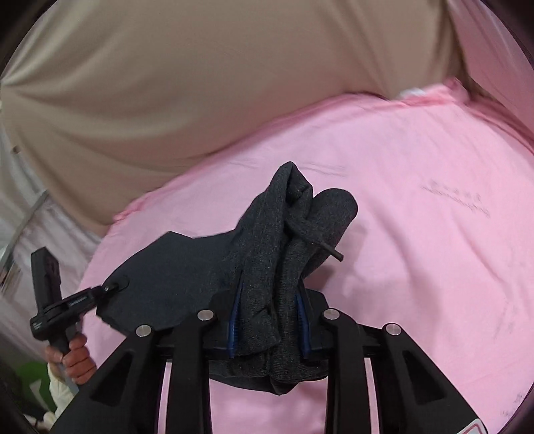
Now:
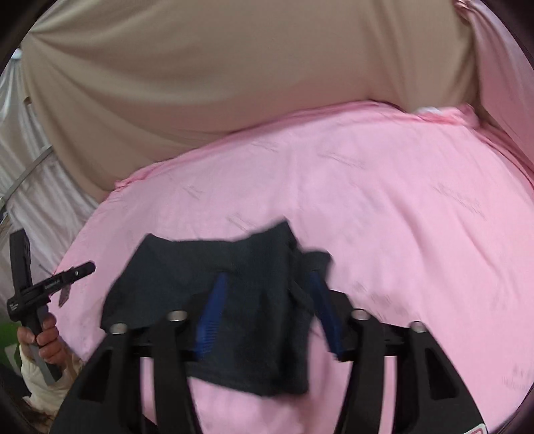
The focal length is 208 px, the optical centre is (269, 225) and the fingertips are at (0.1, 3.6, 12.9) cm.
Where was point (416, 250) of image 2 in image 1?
[403, 274]
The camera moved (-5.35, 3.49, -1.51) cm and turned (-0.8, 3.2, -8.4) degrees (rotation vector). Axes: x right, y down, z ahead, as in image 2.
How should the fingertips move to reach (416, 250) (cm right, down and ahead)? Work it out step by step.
Same point in image 1: (403, 274)
Lens distortion: too large to triangulate
Estimated depth ~ 19.2 cm
Right of the camera ~ 16.8 cm
Down from the camera ~ 2.8 cm
From the fingertips = (right, down, depth) - fingertips = (16.8, 2.8, 19.2) - (0.1, 3.6, 12.9) = (16.7, -0.8, 6.3) cm
Would the fingertips close on that exact spot? no
